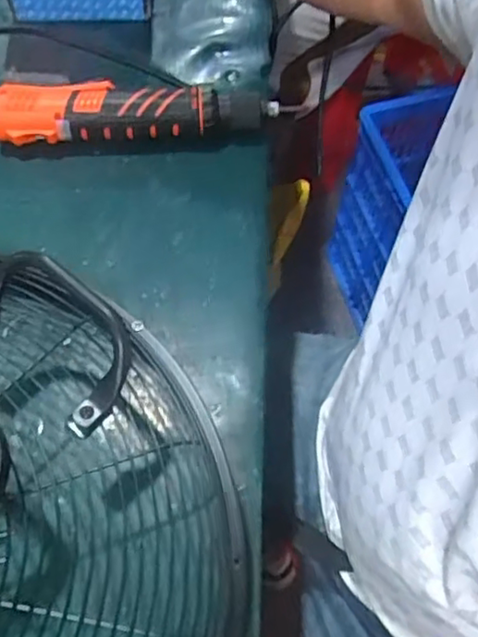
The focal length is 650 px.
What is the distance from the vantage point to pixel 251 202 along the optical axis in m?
0.545

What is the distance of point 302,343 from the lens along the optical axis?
0.707 metres

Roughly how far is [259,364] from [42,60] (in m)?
0.344

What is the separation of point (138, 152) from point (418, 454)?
35.3cm

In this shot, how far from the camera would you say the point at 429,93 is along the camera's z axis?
109.7 centimetres

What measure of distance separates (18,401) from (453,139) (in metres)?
0.335

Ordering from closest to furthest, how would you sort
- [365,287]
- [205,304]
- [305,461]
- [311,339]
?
[205,304] → [305,461] → [311,339] → [365,287]

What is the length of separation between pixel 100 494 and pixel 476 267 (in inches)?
10.78

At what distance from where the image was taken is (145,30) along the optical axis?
2.138 ft

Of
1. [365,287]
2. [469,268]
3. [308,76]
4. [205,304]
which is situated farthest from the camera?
[365,287]

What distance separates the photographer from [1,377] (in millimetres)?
476

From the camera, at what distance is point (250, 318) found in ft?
1.614

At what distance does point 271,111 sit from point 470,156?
0.842ft

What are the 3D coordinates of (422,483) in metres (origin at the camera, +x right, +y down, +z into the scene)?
(0.103, 0.093, 0.360)

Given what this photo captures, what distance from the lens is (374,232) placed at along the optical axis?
117.5cm

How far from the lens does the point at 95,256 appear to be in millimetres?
514

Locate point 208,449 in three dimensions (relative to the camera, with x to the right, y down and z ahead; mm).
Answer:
(-21, 89, 440)

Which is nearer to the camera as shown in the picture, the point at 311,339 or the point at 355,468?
the point at 355,468

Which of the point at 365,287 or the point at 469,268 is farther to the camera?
the point at 365,287

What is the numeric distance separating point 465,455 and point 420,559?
0.094 metres

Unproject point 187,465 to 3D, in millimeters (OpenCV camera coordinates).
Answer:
(-35, 98, 436)

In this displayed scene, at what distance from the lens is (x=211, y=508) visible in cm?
42.4

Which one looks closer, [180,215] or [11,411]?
[11,411]
